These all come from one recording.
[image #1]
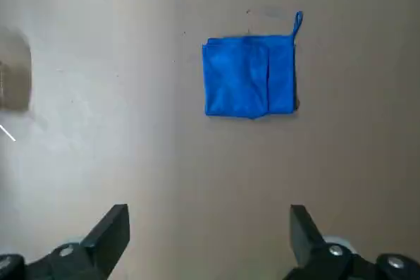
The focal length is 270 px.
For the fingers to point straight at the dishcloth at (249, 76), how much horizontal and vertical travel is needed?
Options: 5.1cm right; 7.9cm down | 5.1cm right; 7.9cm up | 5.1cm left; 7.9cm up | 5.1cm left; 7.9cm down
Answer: 5.1cm right; 7.9cm up
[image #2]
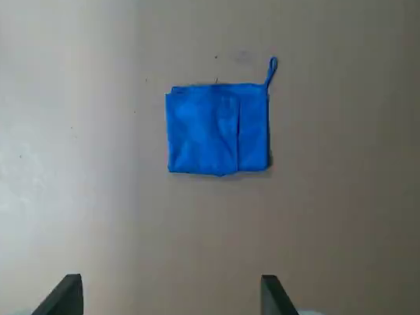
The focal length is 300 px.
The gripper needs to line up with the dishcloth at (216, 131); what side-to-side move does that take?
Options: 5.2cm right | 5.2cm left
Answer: 5.2cm right
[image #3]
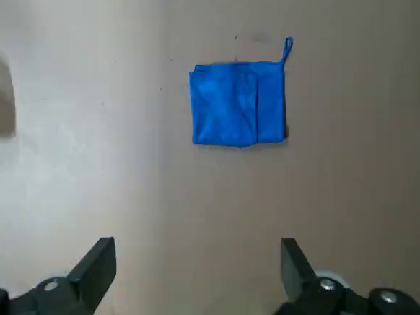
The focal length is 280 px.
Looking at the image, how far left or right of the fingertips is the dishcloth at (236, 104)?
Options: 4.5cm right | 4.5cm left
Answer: 4.5cm right
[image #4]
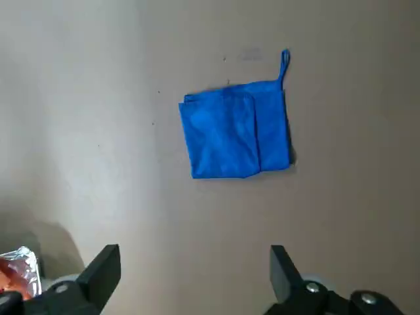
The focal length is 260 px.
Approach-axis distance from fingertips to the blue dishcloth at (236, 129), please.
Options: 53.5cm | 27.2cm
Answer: 27.2cm
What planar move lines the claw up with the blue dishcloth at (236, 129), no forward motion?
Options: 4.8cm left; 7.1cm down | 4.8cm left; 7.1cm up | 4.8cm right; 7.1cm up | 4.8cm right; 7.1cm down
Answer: 4.8cm right; 7.1cm up
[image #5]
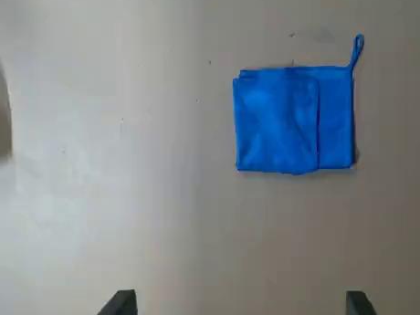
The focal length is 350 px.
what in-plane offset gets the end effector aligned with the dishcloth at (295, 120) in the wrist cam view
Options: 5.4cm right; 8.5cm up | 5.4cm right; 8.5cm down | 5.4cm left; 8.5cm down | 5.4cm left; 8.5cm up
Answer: 5.4cm right; 8.5cm up
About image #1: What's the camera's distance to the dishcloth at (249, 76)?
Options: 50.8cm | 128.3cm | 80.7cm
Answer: 50.8cm
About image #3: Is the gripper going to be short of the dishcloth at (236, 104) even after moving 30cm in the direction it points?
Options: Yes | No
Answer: Yes
